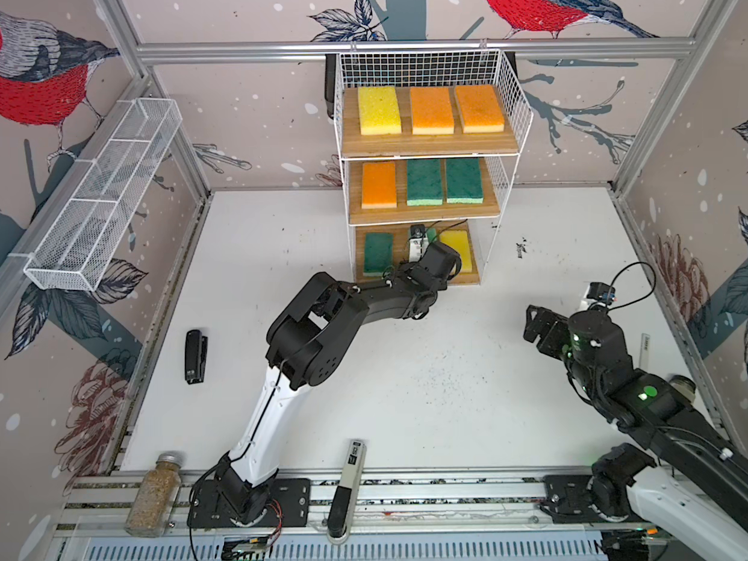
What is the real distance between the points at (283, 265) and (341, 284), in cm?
49.9
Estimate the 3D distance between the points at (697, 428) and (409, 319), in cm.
42.0
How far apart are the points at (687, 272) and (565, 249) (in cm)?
26.1
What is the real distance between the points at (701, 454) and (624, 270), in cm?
22.0
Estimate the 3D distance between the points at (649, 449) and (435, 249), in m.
0.434
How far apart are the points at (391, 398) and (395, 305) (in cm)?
26.5
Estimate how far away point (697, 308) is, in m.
0.971
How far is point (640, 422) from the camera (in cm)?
54.4
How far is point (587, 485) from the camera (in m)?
0.760
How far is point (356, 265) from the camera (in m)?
1.049
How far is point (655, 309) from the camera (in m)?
0.996
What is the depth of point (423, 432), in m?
0.824
